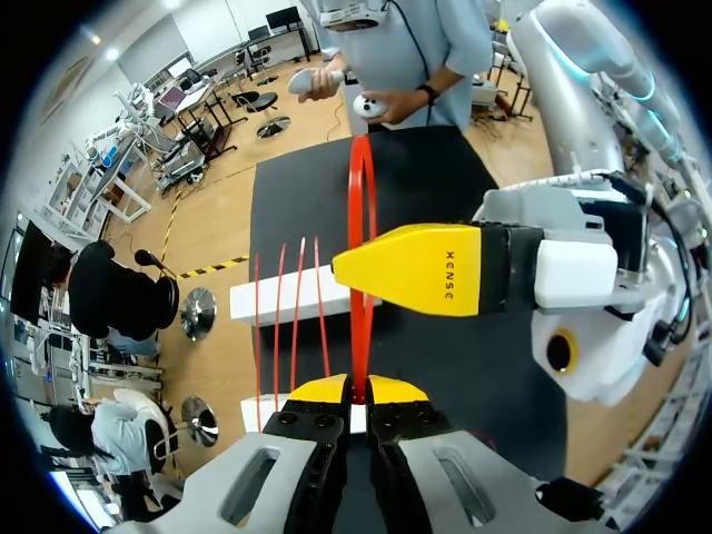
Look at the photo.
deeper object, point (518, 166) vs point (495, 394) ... point (518, 166)
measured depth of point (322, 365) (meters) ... 0.4
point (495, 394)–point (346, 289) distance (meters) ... 0.4
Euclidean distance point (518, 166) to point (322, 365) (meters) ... 2.1
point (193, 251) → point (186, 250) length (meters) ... 0.1
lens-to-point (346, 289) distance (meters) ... 0.4
